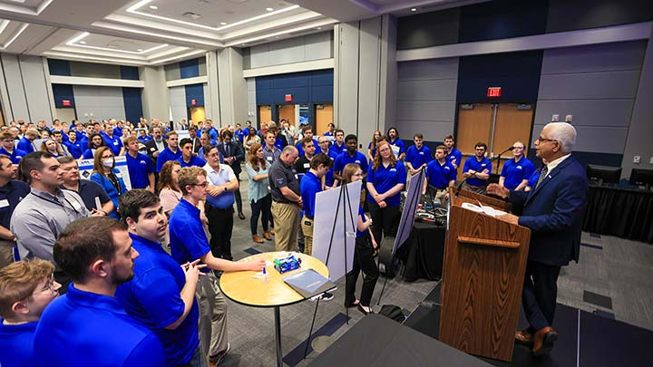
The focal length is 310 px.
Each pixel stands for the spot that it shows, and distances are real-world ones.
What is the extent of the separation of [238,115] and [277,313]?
11.9 meters

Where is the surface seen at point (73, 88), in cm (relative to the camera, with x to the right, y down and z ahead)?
(-1273, -480, 1576)

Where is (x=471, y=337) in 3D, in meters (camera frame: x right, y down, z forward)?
(1.01, 1.07, 2.17)

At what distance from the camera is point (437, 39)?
797 centimetres

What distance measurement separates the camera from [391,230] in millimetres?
4168

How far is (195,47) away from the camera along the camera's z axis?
1220 cm

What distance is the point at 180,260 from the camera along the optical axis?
2.14 meters

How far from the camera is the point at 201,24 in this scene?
10836mm

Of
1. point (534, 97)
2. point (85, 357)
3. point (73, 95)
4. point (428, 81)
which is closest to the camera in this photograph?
point (85, 357)

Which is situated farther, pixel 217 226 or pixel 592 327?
pixel 217 226

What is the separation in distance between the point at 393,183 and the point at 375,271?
4.23ft

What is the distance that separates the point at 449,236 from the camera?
2.14 meters

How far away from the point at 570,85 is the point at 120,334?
845 centimetres

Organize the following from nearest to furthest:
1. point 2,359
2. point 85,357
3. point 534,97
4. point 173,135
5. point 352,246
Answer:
1. point 85,357
2. point 2,359
3. point 352,246
4. point 173,135
5. point 534,97

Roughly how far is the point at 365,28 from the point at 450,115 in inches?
129

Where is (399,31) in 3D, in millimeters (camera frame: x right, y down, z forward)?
(1984, -4142, 8500)

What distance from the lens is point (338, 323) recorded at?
307 cm

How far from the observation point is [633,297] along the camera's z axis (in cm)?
349

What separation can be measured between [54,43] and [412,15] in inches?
502

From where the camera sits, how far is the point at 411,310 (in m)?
3.25

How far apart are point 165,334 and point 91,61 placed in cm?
1913

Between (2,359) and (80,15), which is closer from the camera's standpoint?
(2,359)
